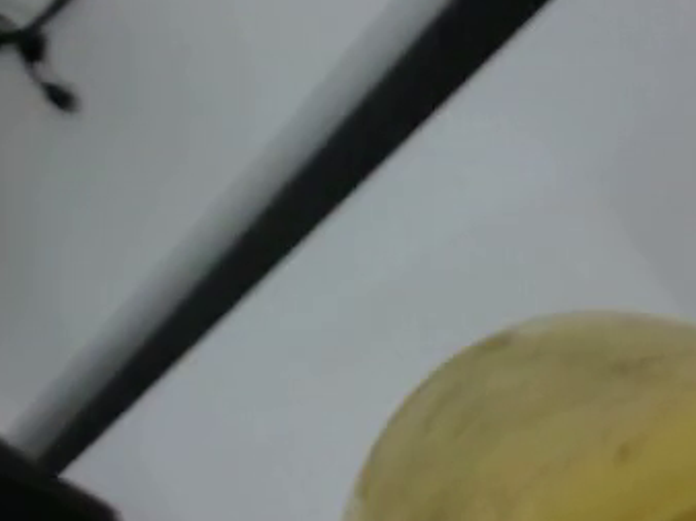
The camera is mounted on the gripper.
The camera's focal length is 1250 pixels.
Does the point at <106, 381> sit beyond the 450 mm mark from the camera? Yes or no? Yes
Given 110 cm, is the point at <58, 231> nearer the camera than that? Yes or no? Yes
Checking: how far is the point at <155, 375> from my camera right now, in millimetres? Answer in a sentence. The distance between the lens and the point at <155, 375> is 627 mm.
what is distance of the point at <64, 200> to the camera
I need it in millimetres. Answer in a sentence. The z-distance from the camera to the point at <64, 200> is 626 mm.
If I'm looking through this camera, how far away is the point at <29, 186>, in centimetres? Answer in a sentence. In this image, the depth of the point at <29, 186> is roughly 63.5 cm.
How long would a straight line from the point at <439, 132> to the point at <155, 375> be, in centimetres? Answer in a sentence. The vector from the point at <439, 132> to the point at <155, 375> has a length of 18.6 cm.
